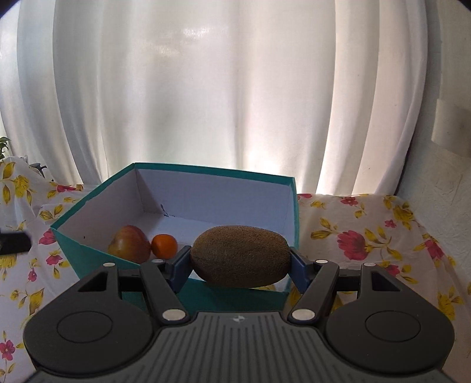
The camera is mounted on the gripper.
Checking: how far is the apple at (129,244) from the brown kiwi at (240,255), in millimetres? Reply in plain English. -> In the real scene, the apple and the brown kiwi are separated by 205 mm, point to point.
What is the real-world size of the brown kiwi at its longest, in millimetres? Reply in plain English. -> The span of the brown kiwi along its longest direction is 56 mm.
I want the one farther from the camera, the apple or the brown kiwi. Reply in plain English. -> Between the apple and the brown kiwi, the more distant from the lens is the apple.
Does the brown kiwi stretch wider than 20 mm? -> yes
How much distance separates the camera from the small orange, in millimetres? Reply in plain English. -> Along the camera's viewing axis, the small orange is 292 mm out.
